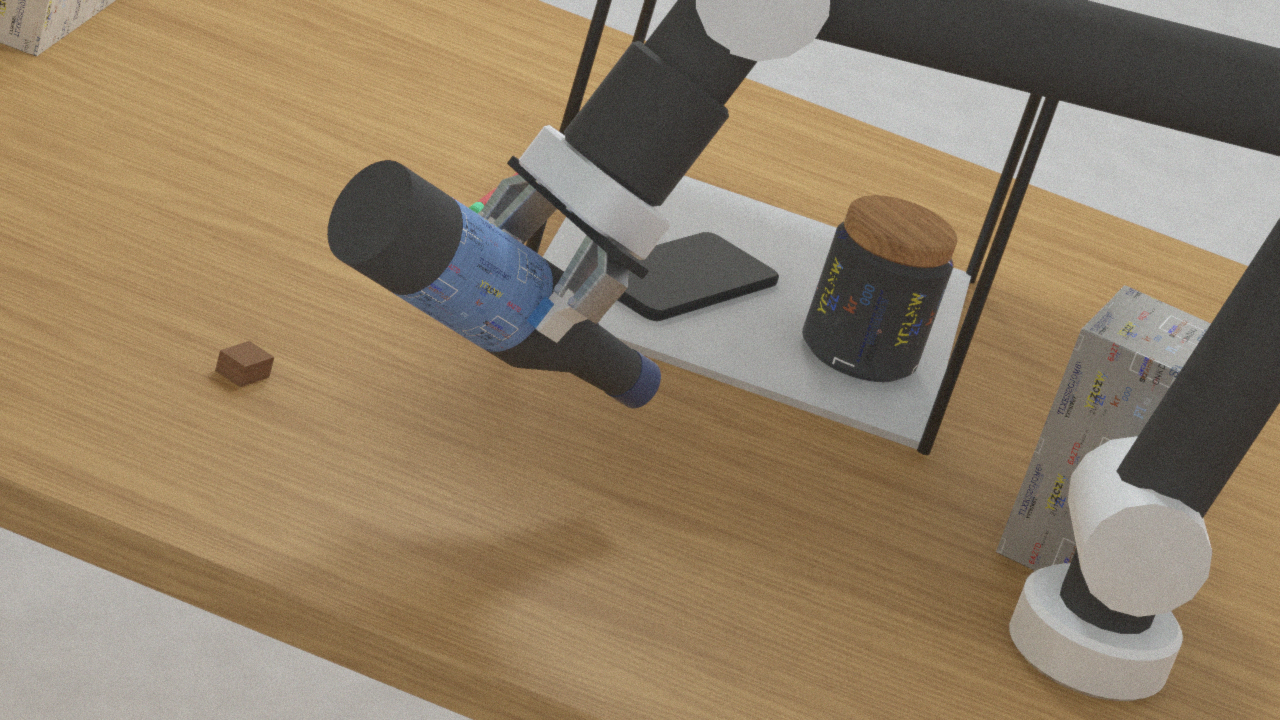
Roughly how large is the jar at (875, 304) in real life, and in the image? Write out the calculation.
Physical size ≈ 12.0 cm
Edge pixels: (851, 376), (910, 202)
Apparent size = √((910 - 851)² + (376 - 202)²) = 184 px
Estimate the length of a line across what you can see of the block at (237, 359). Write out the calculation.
Physical size ≈ 3.0 cm
Edge pixels: (222, 349), (265, 377)
Apparent size = √((265 - 222)² + (377 - 349)²) = 51 px
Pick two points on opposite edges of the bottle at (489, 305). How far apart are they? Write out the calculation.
Physical size ≈ 5.9 cm
Edge pixels: (468, 339), (526, 247)
Apparent size = √((526 - 468)² + (339 - 247)²) = 109 px
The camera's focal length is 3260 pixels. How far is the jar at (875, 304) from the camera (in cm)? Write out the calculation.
Depth = focal length × physical size / apparent size = 3260 × 12.0 / 184 = 212.6 cm
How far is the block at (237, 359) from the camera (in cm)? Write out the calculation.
Depth = focal length × physical size / apparent size = 3260 × 3.0 / 51 = 191.8 cm
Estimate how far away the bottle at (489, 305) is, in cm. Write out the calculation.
Depth = focal length × physical size / apparent size = 3260 × 5.9 / 109 = 176.5 cm
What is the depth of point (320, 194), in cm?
213.7
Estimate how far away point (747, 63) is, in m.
1.76
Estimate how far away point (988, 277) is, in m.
1.99
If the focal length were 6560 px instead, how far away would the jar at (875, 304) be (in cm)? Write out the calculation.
Depth = focal length × physical size / apparent size = 6560 × 12.0 / 184 = 427.8 cm
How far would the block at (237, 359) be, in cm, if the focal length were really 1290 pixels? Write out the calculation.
Depth = focal length × physical size / apparent size = 1290 × 3.0 / 51 = 75.9 cm
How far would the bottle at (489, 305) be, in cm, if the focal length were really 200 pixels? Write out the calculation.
Depth = focal length × physical size / apparent size = 200 × 5.9 / 109 = 10.8 cm
